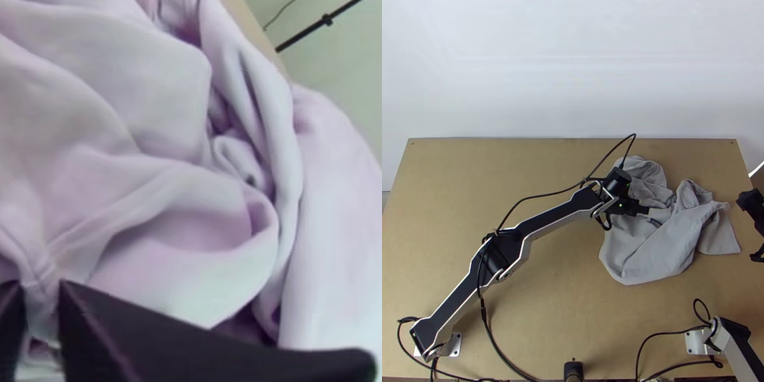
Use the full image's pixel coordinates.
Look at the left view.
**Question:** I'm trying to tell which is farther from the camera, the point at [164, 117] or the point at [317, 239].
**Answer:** The point at [317, 239].

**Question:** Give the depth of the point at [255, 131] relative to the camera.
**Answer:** Approximately 18.7 centimetres.

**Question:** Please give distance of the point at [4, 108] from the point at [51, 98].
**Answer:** Approximately 1.4 centimetres.

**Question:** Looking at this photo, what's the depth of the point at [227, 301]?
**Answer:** Approximately 14.3 centimetres.

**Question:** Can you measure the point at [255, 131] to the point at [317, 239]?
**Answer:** Approximately 5.3 centimetres.

